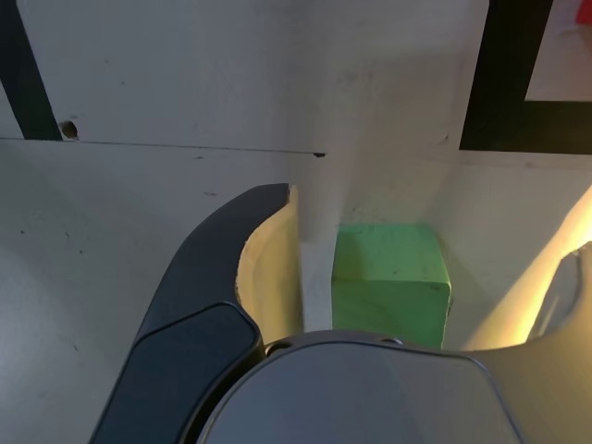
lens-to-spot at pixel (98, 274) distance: 0.201 m
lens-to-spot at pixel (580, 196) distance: 0.137 m
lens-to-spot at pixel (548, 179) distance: 0.136 m
